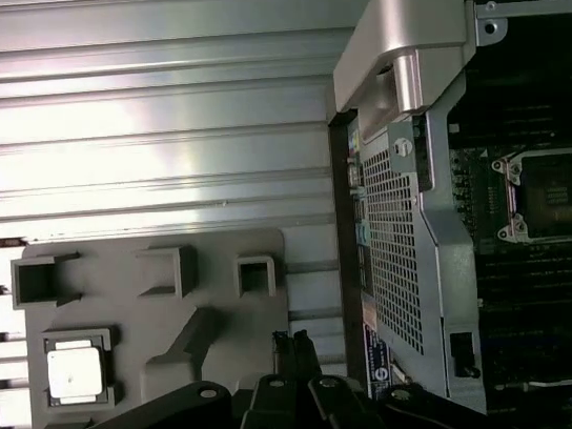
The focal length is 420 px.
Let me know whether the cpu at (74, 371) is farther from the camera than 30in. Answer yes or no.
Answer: No.
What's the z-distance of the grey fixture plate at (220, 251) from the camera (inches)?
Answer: 13.6in or so.
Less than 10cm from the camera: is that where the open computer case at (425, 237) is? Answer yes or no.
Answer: No.
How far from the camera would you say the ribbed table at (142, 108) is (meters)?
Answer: Looks like 0.347m.
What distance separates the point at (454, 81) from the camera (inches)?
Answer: Maybe 8.0in.
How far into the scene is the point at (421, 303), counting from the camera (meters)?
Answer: I'd estimate 0.210m.
